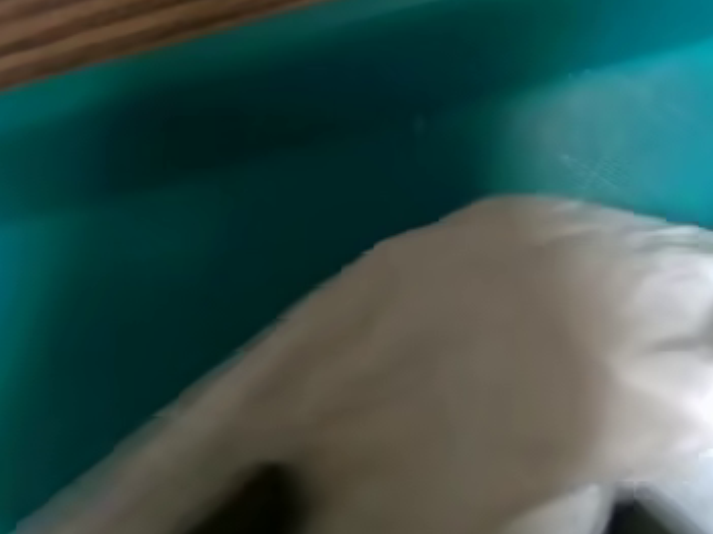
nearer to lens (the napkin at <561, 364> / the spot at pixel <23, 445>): The napkin at <561, 364>.
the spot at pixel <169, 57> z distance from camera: 76 millimetres.
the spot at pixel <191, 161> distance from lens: 91 millimetres.
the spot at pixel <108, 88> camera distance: 78 millimetres.
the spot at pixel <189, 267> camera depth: 96 millimetres.
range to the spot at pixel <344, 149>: 90 millimetres.
